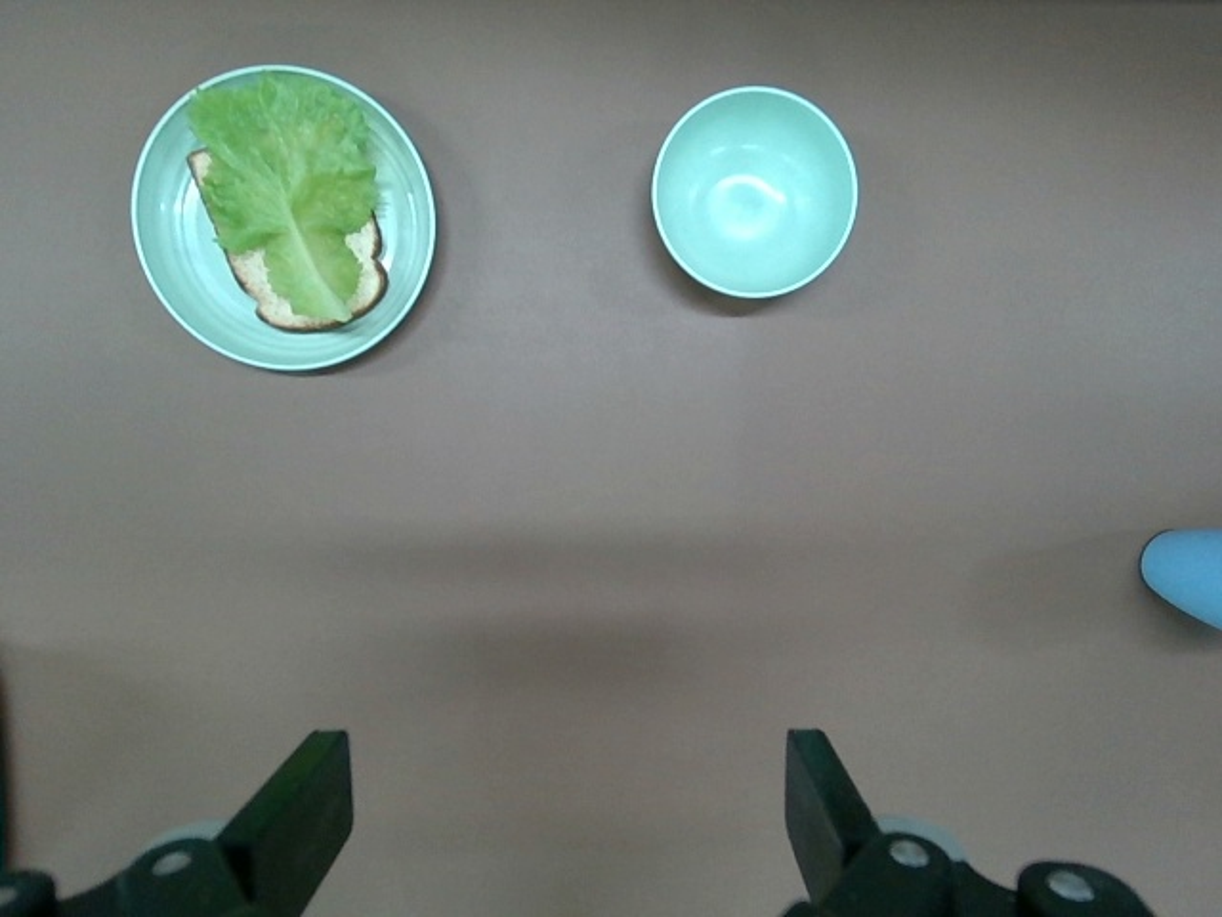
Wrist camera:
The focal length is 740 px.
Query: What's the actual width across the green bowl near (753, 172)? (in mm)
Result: ~136 mm.
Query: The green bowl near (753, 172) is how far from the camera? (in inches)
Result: ~20.3 in.
